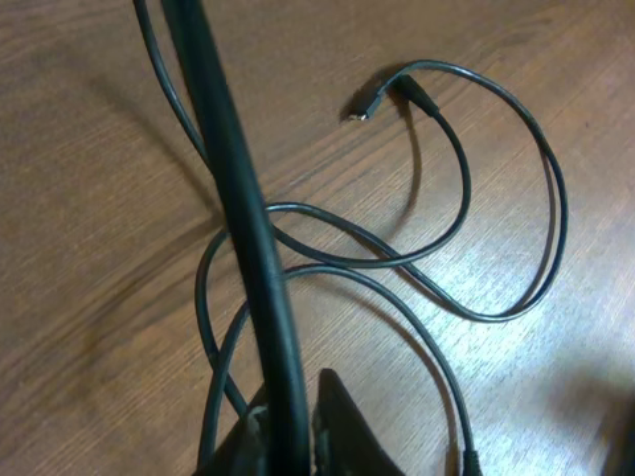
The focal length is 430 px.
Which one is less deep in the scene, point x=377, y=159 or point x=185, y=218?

Point x=185, y=218

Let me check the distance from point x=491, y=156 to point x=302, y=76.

Approx. 17 centimeters

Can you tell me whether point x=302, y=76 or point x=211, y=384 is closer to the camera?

Point x=211, y=384

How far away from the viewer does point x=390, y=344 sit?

Approx. 29 centimeters

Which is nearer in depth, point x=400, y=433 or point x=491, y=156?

Point x=400, y=433

